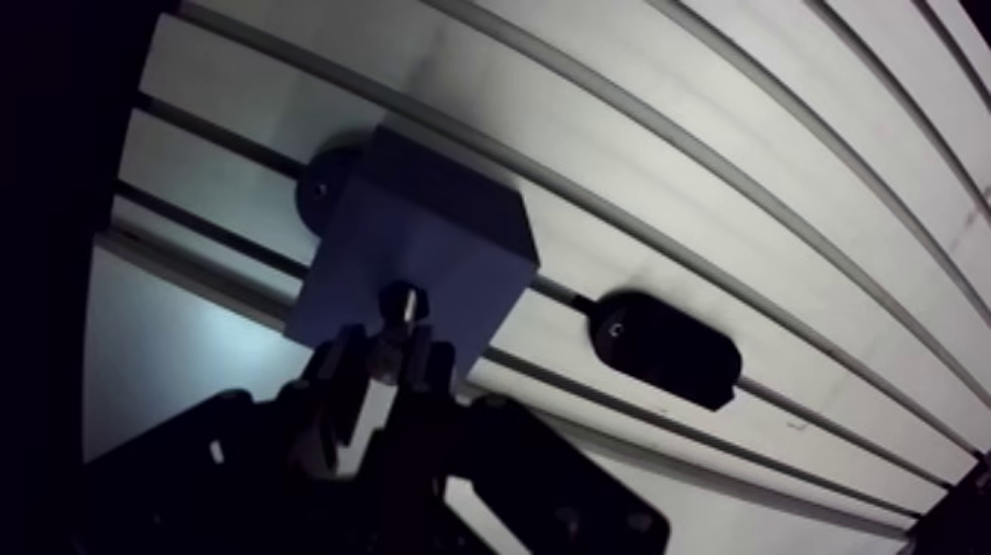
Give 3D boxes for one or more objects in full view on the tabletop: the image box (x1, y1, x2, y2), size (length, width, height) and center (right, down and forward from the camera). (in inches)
1. black plastic part: [588, 292, 742, 410], [3.8, 1.7, 1.2], [3.7, 1.6, 11.7] in

